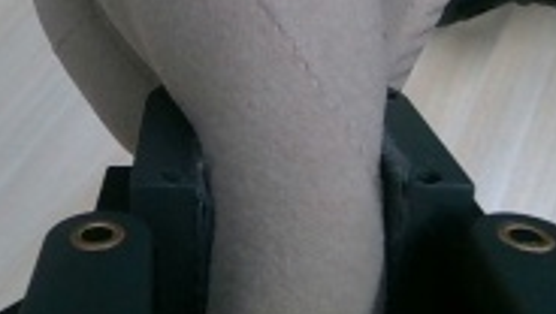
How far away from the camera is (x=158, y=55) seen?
0.09m

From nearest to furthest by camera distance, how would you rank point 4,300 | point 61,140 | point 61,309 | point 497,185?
point 61,309, point 4,300, point 61,140, point 497,185

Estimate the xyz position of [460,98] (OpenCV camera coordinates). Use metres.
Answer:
(0.086, -0.029, 0.322)

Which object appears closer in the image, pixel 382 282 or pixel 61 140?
pixel 382 282

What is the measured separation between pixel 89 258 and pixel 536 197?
10.90 inches

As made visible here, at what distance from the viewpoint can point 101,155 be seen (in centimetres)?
27.1

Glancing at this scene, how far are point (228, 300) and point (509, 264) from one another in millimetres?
33

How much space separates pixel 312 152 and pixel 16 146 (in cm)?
21.1

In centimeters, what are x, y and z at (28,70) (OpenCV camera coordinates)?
(-10.9, -3.7, 27.6)

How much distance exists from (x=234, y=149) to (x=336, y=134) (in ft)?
0.04

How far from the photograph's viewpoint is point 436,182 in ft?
0.28

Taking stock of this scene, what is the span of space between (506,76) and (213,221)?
279mm

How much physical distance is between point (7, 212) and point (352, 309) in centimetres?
20.6

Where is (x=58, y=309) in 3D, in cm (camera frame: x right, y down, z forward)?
(-2.1, 1.4, 6.1)

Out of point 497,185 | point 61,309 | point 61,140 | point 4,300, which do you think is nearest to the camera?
point 61,309

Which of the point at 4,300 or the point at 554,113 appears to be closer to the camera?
the point at 4,300

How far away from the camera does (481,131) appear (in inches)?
12.49

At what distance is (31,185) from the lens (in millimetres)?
259

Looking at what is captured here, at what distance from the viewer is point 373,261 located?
0.08 meters

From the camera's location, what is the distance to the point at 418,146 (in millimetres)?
91

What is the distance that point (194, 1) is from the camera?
8.7cm

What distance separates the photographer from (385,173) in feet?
0.29

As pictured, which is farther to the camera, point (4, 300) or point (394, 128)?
point (4, 300)
